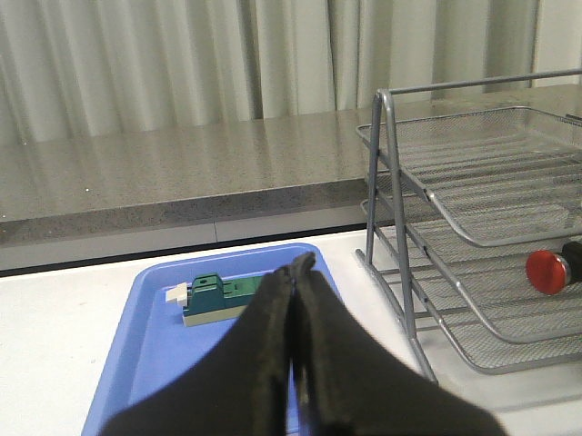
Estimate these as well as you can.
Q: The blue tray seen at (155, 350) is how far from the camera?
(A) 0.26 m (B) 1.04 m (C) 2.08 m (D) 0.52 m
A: D
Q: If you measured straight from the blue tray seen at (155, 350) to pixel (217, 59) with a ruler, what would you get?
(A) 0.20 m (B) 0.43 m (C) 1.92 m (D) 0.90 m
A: D
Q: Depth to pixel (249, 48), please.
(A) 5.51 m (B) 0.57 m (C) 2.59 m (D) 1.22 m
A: D
